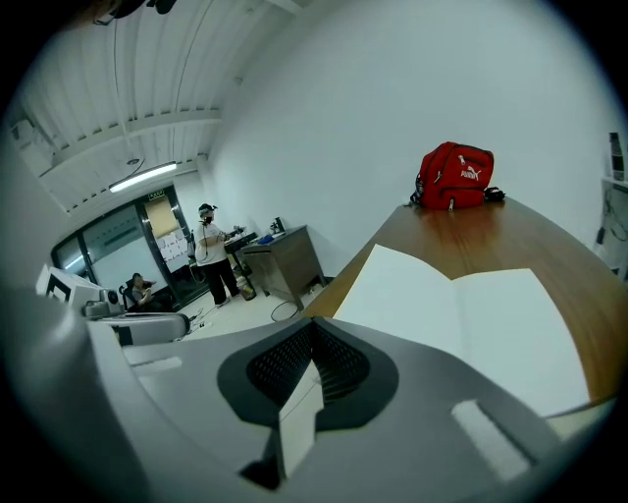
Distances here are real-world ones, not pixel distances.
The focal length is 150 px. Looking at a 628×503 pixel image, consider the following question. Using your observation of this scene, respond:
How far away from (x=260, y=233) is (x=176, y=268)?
2334 mm

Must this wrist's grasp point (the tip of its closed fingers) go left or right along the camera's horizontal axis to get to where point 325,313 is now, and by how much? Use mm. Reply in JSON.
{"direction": "right", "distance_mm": 27}

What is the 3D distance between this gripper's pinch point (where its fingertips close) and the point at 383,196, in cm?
100.9

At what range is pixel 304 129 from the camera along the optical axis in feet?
3.339

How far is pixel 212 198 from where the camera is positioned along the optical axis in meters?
2.712

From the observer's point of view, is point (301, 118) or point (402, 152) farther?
point (301, 118)

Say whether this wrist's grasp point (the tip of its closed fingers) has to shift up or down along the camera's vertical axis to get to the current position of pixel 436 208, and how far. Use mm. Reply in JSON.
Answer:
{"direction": "up", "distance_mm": 232}

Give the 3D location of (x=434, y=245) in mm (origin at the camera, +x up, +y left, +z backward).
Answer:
(7, -306, -320)

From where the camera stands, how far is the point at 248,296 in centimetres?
200.8

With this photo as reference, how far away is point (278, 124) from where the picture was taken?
113.7cm

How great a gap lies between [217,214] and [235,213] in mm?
752

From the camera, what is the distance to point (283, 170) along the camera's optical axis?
1.360 m

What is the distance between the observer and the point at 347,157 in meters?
0.935

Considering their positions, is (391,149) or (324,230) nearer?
(391,149)

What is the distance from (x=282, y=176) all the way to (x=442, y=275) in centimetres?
152.0

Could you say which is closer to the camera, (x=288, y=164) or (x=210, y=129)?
(x=288, y=164)

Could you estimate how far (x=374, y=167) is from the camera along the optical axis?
85.7 cm

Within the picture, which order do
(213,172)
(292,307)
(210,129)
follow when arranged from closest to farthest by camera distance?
(292,307) < (210,129) < (213,172)

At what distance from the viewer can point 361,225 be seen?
43.78 inches

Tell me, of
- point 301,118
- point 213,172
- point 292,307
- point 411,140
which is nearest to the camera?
point 411,140

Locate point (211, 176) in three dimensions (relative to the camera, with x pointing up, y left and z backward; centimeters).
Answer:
(153.5, 220.5, -262.9)

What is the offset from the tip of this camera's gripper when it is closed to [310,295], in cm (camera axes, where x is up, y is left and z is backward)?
(-47.5, 3.6, -150.6)

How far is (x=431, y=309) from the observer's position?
172 mm

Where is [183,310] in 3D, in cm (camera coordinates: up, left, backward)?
(-137.6, 286.8, -246.9)

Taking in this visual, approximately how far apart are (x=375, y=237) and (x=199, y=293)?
3855 millimetres

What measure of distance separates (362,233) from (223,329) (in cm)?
195.4

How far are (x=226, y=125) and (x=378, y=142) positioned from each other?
7.283 feet
